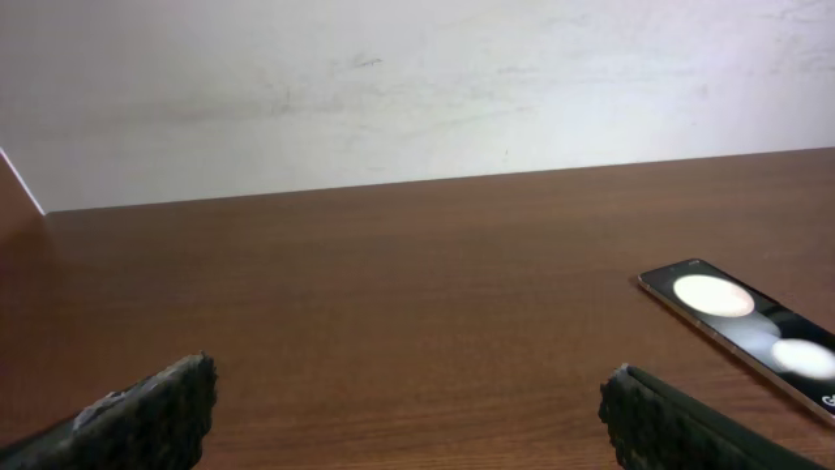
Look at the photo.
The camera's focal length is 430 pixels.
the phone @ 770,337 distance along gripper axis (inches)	6.6
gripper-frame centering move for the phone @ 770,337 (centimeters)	25.3 to the right, 12.6 down
